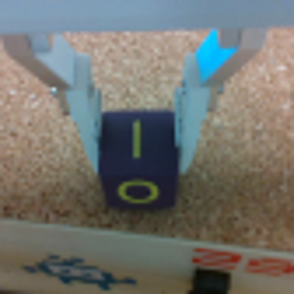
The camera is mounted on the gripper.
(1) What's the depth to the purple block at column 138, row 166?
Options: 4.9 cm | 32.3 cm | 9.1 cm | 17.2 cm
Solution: 17.2 cm
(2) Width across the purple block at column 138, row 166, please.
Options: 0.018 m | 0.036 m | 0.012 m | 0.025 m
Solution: 0.036 m
